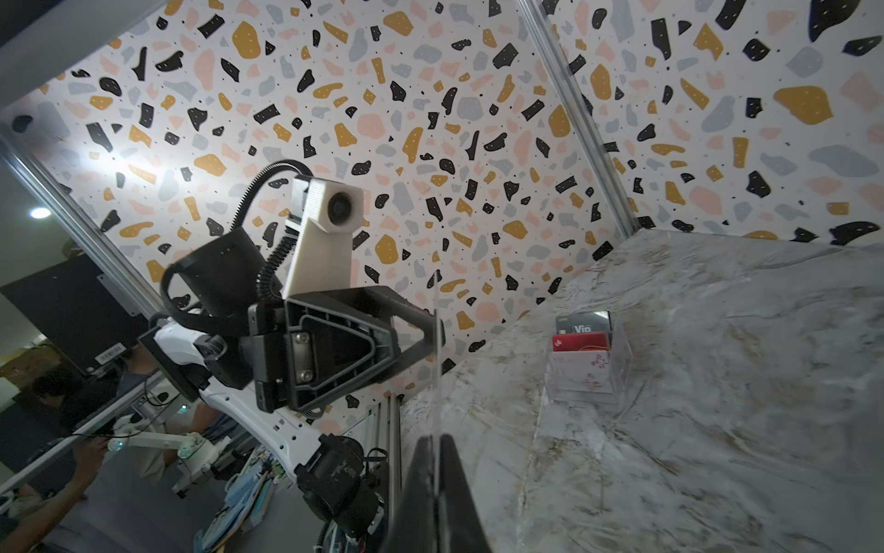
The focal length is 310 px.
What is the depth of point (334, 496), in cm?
43.2
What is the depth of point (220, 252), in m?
0.24
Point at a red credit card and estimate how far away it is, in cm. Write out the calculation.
Pixel: (587, 340)
Endpoints: (553, 342), (608, 340)
Size in pixels = sqrt((608 - 553)^2 + (342 - 340)^2) = 55 px
Physical size ≈ 8.0 cm
Distance = focal length * physical size / size in pixels = 310 * 8.0 / 55 = 45.1 cm
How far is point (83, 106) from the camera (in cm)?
62.7
